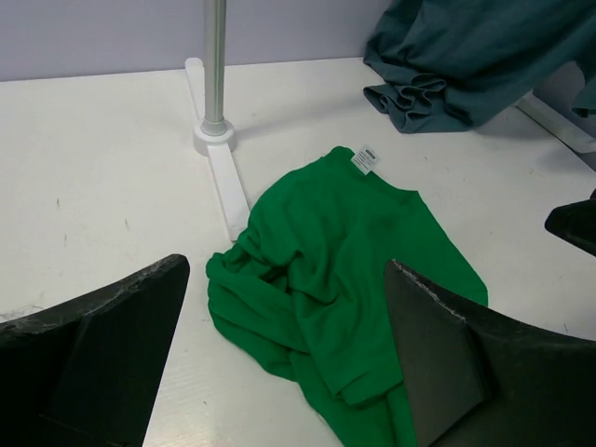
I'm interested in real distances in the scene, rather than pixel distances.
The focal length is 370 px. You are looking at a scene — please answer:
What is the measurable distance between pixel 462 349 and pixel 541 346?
0.071 feet

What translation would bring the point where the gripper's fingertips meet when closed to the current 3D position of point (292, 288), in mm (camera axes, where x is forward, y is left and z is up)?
(206, -1, -43)

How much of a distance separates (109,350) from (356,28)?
0.74 metres

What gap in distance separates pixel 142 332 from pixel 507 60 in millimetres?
655

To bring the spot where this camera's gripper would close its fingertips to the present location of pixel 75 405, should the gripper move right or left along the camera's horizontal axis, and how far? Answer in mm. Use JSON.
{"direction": "left", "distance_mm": 42}

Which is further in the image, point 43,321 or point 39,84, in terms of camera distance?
point 39,84

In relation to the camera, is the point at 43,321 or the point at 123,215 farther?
the point at 123,215

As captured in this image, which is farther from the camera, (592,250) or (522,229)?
(522,229)

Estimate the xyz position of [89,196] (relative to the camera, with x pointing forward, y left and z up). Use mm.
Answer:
(434, 249, 36)

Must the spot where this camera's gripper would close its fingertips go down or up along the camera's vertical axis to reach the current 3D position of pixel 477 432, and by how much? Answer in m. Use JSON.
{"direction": "down", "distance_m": 0.026}

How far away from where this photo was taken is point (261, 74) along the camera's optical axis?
642 mm

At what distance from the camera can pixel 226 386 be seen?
32.9cm

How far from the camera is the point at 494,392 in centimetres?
6.5

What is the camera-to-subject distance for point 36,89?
21.06 inches

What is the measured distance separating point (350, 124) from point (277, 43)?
21.2cm

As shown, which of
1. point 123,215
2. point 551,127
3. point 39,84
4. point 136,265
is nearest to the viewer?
point 136,265

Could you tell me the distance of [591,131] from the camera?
2.074ft

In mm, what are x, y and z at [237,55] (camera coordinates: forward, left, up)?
(640, 106, 302)

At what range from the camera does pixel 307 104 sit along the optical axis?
1.995ft

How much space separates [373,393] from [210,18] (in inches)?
15.58

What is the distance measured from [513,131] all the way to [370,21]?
33.4 centimetres

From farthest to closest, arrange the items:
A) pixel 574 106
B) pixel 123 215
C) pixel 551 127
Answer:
pixel 551 127
pixel 574 106
pixel 123 215

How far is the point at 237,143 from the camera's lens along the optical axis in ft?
1.73

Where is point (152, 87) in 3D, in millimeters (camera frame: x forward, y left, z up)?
(577, 232, 222)

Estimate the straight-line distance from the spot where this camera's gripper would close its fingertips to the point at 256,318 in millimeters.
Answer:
213

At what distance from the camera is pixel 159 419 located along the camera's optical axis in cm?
30.7

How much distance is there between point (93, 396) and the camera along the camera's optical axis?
0.09 m
